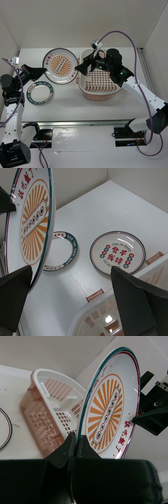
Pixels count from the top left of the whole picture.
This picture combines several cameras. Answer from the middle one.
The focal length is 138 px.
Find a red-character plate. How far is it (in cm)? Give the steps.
Position in the image: (117, 253)
Opposite edges: (89, 255), (144, 250)
Size in pixels = √((144 - 89)² + (255 - 250)²) = 55 px
Actual size ≈ 20.0 cm
Depth = focal length × actual size / size in pixels = 138 × 20.0 / 55 = 50.2 cm
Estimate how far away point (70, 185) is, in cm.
72.5
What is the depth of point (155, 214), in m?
0.589
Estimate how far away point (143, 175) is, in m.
0.580
